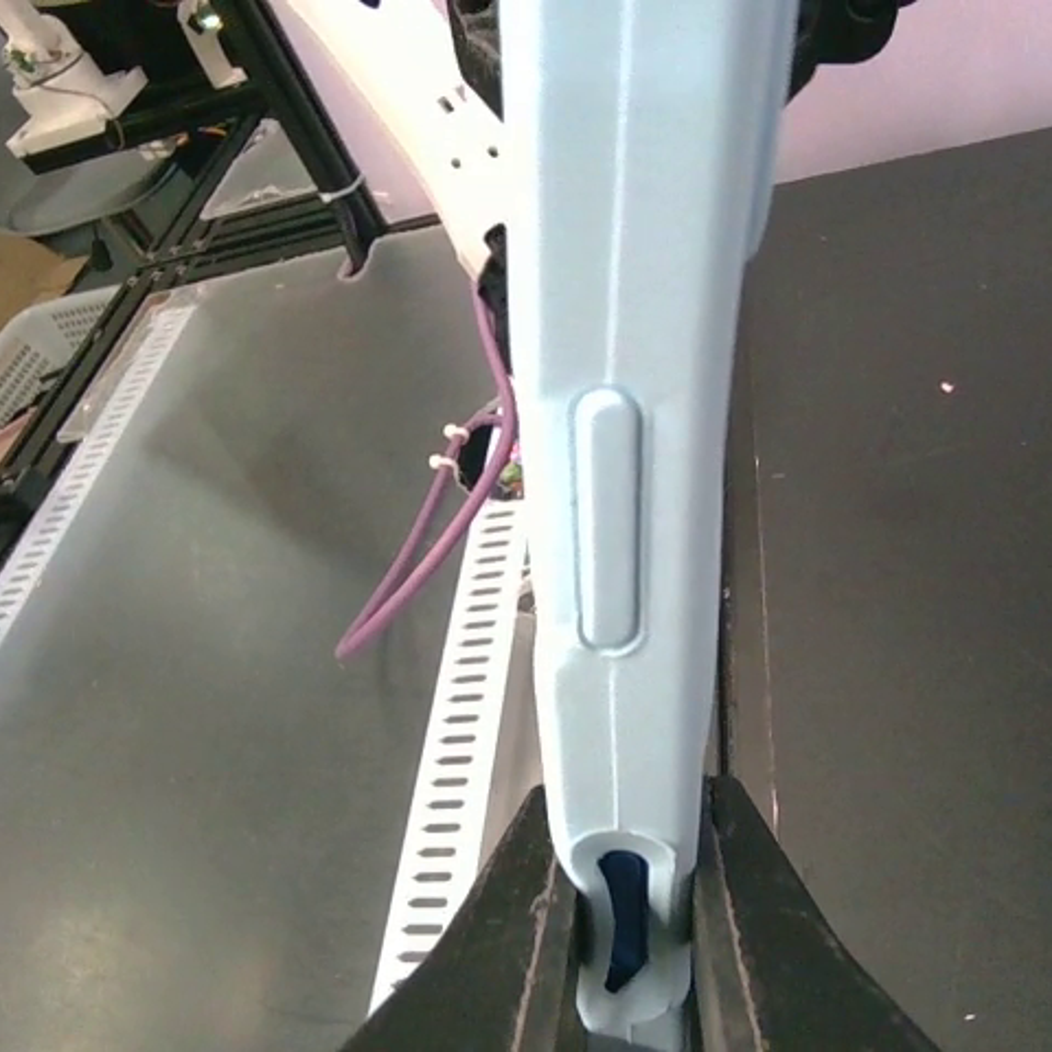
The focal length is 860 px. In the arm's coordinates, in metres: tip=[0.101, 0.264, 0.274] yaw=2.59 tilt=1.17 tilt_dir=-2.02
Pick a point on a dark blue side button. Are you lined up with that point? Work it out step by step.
Dark blue side button: at (625, 871)
Where the gripper would land, going straight down: (634, 827)
Error right in the image ≈ 0.004 m
Error up in the image ≈ -0.012 m
Image right, in the arm's axes = (cos(yaw), sin(yaw)) = (cos(2.59), sin(2.59)) = (-0.852, 0.524)
Image up, in the arm's axes = (-sin(yaw), cos(yaw)) = (-0.524, -0.852)
Move = error right * image right + error up * image up = 0.004 * (-0.852, 0.524) + (-0.012) * (-0.524, -0.852) = (0.003, 0.012) m
Target = tip + move = (0.101, 0.264) + (0.003, 0.012) = (0.104, 0.276) m
Distance to move = sqrt(0.003^2 + 0.012^2) = 0.012 m
Lined up (within 0.02 m)? 0.012 < 0.02, so yes
